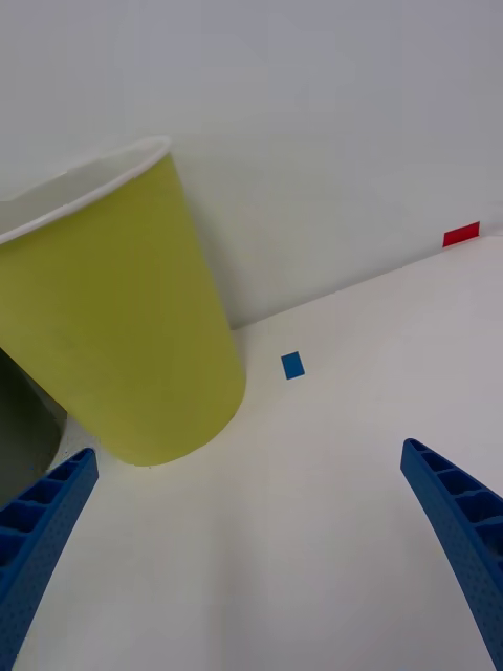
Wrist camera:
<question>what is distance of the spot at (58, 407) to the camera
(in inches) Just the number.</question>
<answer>19.5</answer>
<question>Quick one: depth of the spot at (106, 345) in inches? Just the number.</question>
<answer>11.2</answer>
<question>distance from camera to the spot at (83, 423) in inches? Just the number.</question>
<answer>13.7</answer>
